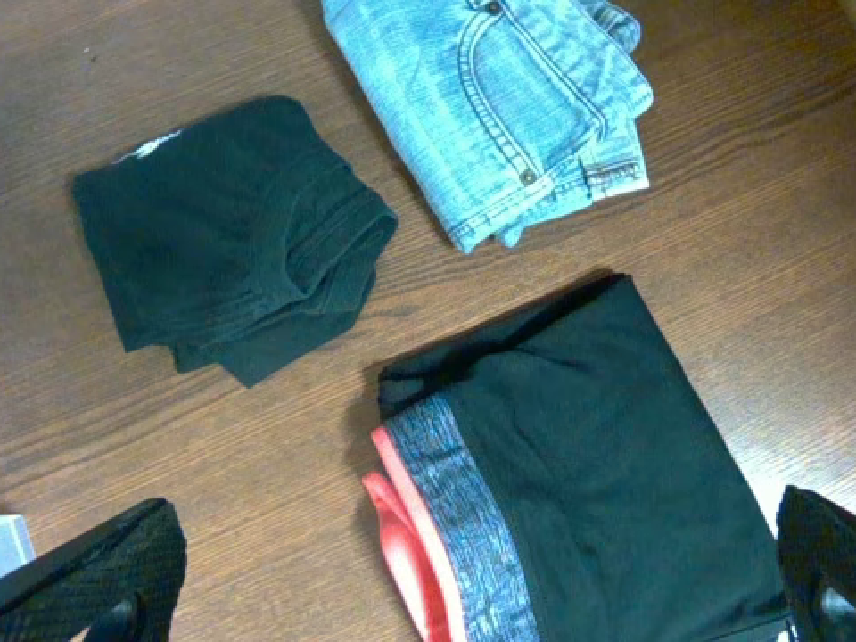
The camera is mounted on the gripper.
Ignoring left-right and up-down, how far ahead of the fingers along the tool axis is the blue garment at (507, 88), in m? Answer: 0.306 metres
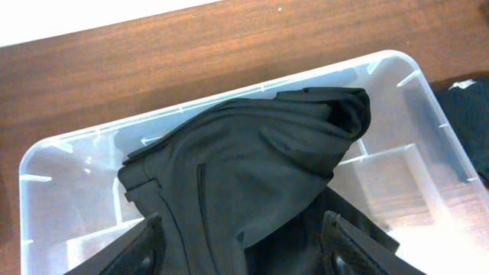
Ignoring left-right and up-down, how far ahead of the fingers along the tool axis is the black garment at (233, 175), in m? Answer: 0.144 metres
